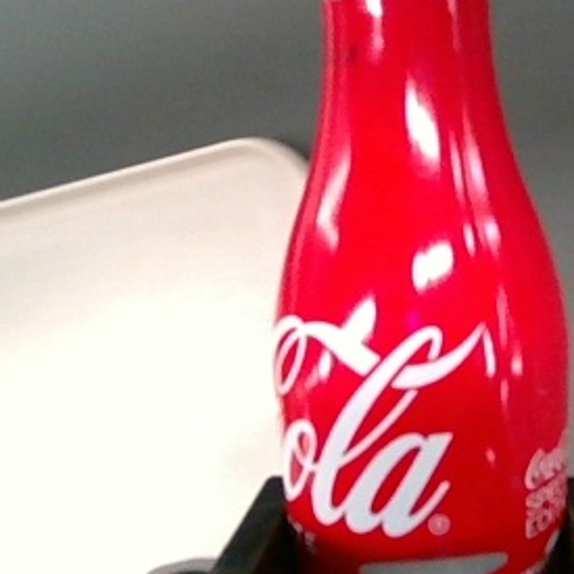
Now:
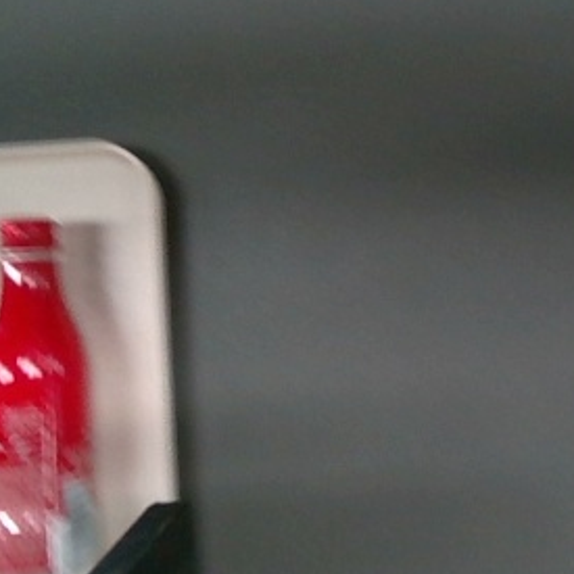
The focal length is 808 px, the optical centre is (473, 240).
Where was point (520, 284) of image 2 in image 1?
out of view
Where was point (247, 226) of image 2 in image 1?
hidden
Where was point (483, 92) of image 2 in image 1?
out of view
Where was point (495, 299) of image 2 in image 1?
out of view
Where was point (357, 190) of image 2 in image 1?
[556, 137]
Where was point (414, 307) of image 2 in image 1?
out of view
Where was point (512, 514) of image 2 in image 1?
out of view
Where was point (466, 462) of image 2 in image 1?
out of view
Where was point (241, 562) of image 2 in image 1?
out of view
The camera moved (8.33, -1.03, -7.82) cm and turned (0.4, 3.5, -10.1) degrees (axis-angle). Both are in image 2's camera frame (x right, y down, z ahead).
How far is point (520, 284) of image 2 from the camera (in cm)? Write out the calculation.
Match in image 1: out of view, so can't triangulate
Depth: about 42.3 cm
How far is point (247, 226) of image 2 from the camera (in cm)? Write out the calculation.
Match in image 1: hidden, so can't triangulate
Depth: about 43.5 cm
